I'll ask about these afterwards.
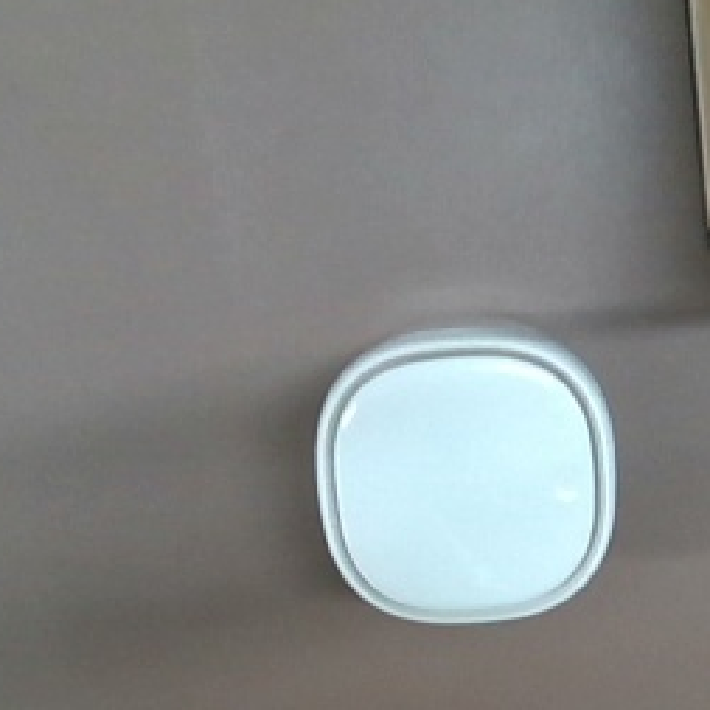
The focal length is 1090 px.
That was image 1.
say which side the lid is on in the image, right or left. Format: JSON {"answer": "right"}
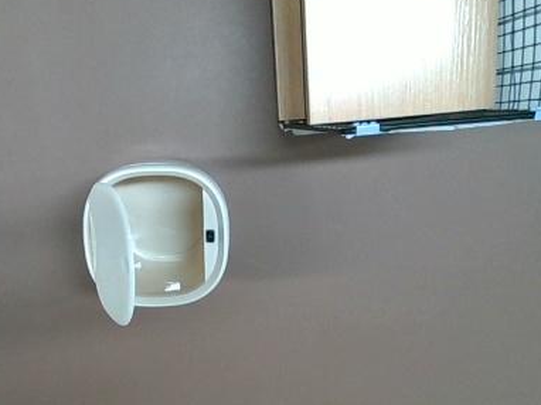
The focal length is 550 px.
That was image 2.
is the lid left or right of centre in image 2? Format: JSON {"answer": "left"}
